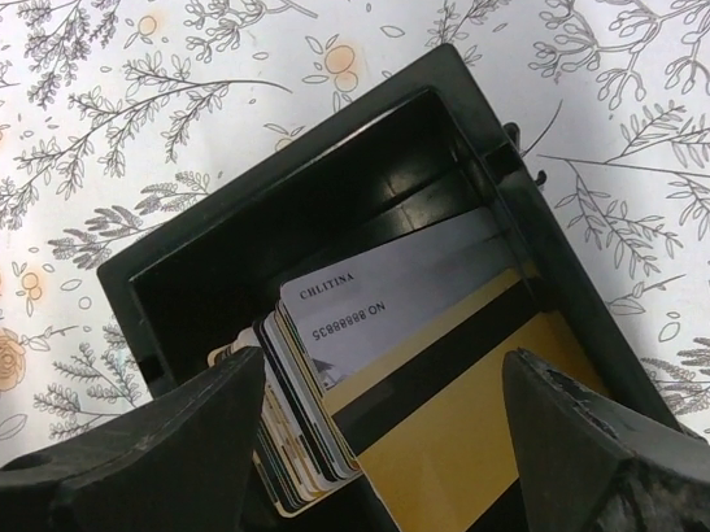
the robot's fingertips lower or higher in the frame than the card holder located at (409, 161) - lower
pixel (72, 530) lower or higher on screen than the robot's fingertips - lower
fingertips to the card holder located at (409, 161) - 63 mm
